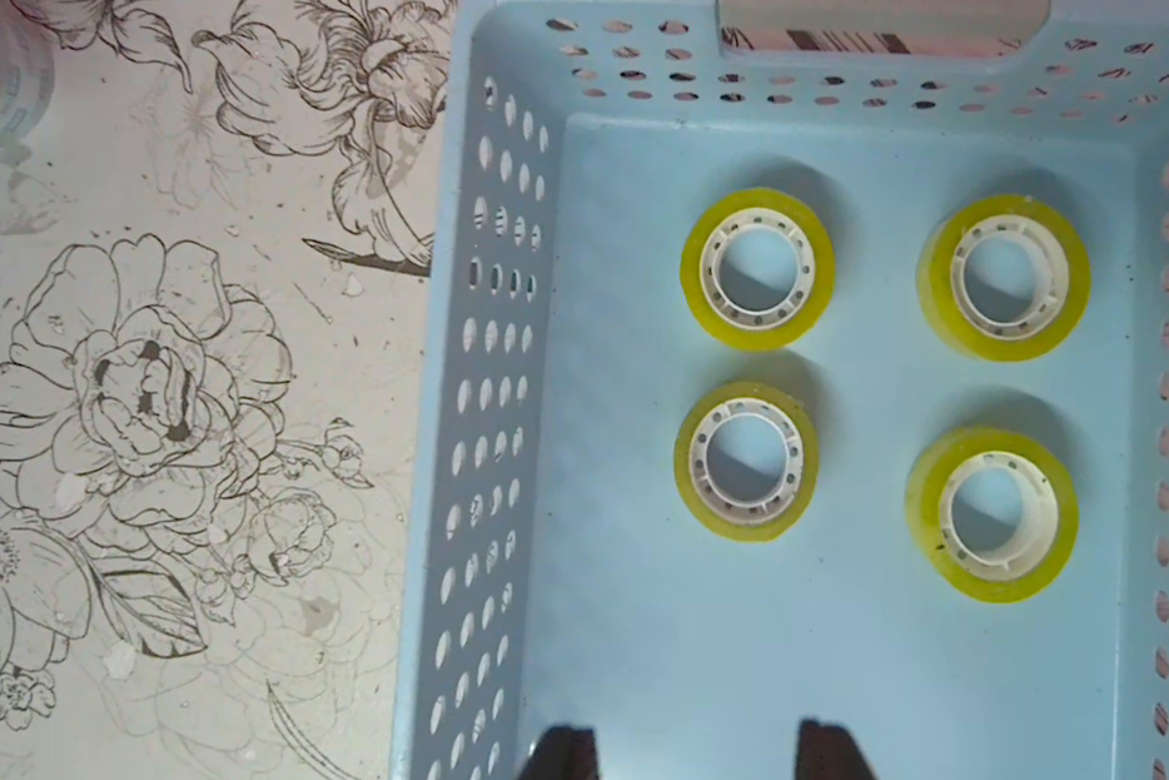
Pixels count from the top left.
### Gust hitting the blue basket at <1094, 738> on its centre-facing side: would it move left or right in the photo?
right

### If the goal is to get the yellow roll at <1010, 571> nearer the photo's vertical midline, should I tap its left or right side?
right

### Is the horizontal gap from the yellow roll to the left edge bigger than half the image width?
yes

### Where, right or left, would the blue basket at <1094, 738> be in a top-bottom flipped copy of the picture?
right

